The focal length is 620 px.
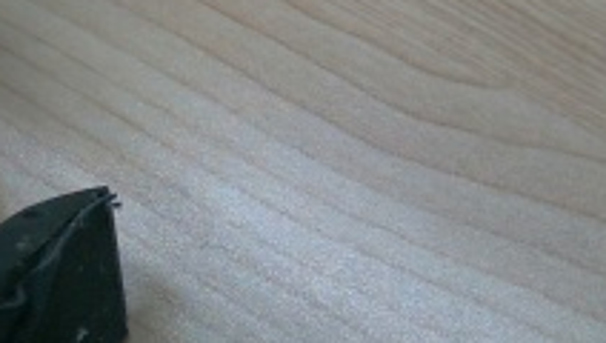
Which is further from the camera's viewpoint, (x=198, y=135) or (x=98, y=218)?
(x=198, y=135)

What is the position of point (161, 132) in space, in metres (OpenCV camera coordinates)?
(-0.025, -0.007, 0.114)

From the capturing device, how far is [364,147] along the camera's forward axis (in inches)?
4.29

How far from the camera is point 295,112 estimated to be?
113 millimetres

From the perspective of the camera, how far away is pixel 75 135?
4.57 inches

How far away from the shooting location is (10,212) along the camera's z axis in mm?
111

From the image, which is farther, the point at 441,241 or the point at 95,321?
the point at 441,241

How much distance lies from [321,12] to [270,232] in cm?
4.7

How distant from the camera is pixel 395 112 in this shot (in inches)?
4.38

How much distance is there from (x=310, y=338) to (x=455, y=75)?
54 mm

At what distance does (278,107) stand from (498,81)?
41 mm

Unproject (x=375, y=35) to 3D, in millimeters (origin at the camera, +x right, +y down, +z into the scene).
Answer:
(14, -26, 120)

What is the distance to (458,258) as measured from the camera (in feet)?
0.322

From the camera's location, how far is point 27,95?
0.121m

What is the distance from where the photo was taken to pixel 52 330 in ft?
0.230

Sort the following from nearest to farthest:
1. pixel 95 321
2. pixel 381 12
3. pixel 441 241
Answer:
pixel 95 321 → pixel 441 241 → pixel 381 12

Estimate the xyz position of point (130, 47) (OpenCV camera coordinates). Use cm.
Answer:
(-3.3, -2.4, 12.4)

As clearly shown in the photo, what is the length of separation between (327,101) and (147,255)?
1.61 inches

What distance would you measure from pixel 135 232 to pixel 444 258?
0.051 meters

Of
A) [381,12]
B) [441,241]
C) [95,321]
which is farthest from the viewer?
[381,12]

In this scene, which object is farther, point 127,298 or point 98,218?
point 127,298

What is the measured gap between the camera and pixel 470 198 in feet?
0.337
